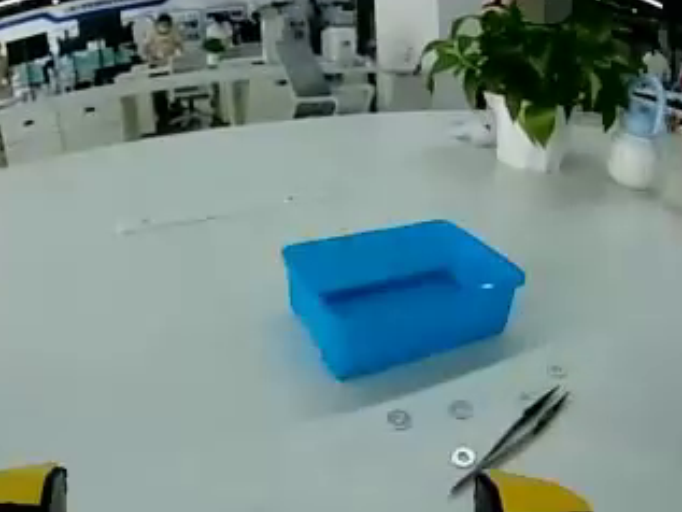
(1) Which of these is closer to the viewer: the point at x=74, y=229 or the point at x=330, y=437?
Solution: It looks like the point at x=330, y=437 is nearer.
(2) Please determine how far apart the point at x=82, y=336 and the point at x=588, y=356 are.
Solution: Somewhere around 45.8 centimetres.
(3) From where the camera stands, is the point at x=91, y=276 or the point at x=216, y=446 closer?
Solution: The closer one is the point at x=216, y=446.
(4) which is nearer, the point at x=11, y=353 or the point at x=588, y=356
Solution: It looks like the point at x=11, y=353 is nearer.
(5) What is the distance between the camera and the point at x=82, y=336?
Solution: 31.7 centimetres, roughly.
